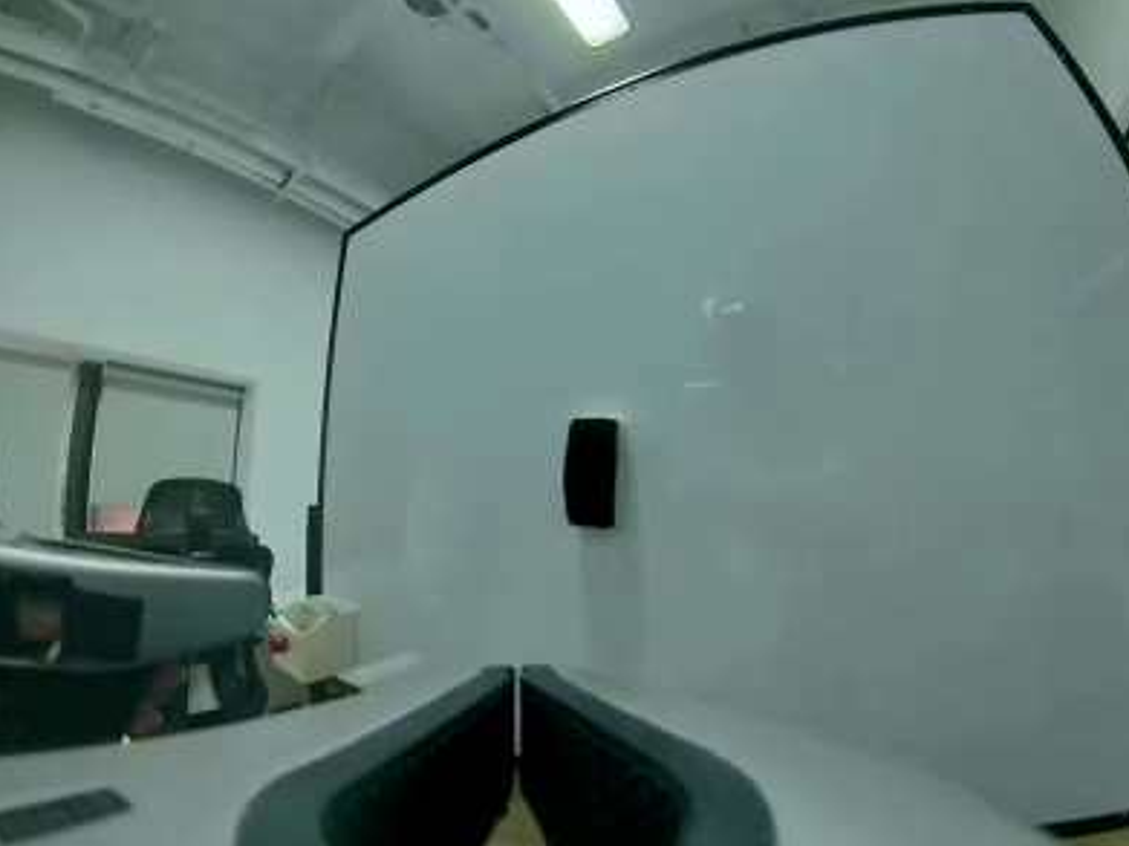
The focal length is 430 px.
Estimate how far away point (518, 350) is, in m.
0.540
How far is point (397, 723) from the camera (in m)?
0.074
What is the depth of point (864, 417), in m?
0.315
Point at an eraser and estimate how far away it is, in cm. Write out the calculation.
Position in the image: (593, 472)
Edges: (591, 417), (591, 529)
Apparent size = 529 − 417 = 112 px
Real size ≈ 11.4 cm
Depth = focal length × real size / apparent size = 430 × 11.4 / 112 = 43.8 cm
